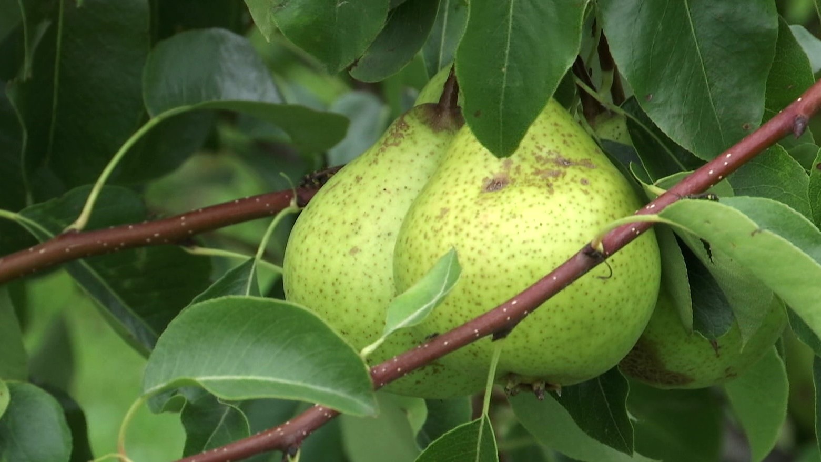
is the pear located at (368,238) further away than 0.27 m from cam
yes

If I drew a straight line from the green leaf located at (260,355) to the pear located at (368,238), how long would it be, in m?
0.065 m

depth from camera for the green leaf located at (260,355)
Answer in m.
I'd say 0.453 m.

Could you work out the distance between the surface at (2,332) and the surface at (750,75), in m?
Roughly 0.295 m in a straight line.

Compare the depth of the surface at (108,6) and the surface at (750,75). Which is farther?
The surface at (108,6) sits farther back.

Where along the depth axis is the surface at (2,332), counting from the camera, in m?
The surface at (2,332) sits about 0.624 m away.

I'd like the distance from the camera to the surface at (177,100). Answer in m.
That's 0.654 m.

